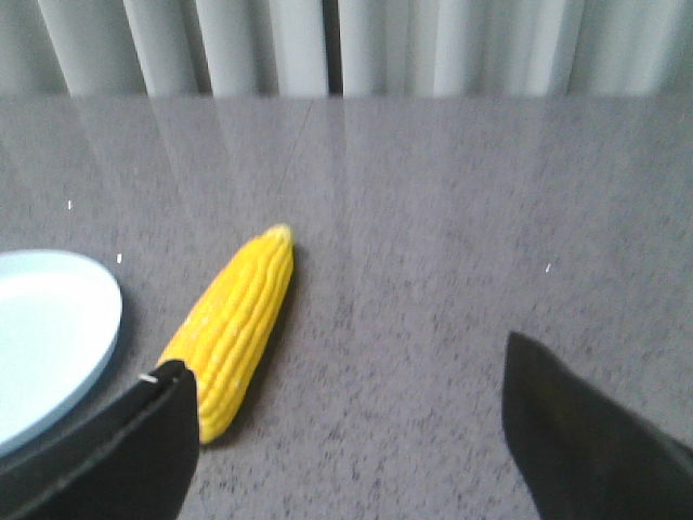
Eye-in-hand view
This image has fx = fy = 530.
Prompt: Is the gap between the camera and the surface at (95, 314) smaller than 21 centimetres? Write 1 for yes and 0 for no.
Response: 0

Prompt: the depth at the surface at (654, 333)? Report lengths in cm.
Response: 34.4 centimetres.

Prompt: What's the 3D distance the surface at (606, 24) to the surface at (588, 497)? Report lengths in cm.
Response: 67.5 centimetres.

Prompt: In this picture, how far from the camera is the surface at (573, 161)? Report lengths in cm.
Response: 51.4 centimetres.

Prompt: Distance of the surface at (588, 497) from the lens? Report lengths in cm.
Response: 8.2 centimetres.

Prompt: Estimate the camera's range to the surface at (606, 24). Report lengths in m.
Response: 0.625 metres.

